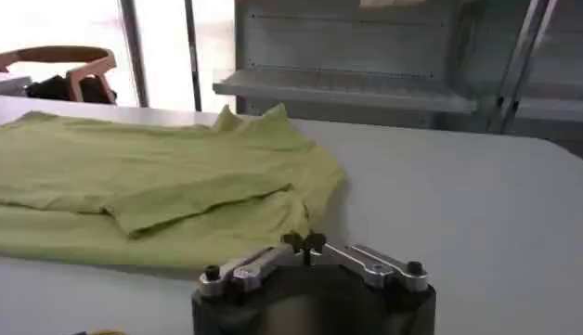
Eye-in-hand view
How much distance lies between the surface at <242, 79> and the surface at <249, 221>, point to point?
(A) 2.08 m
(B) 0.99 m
B
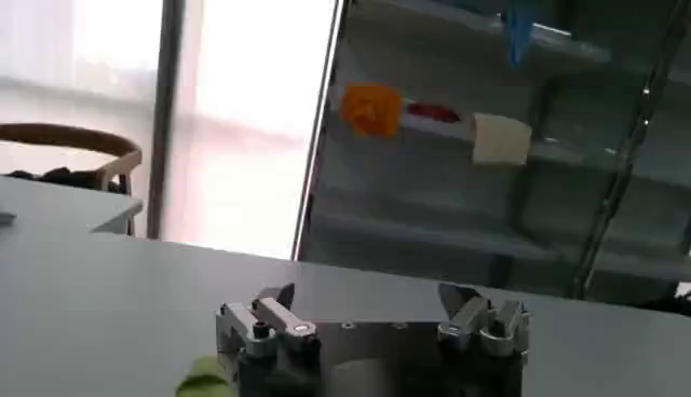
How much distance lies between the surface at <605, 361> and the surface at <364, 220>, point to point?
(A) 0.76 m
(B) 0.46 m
A
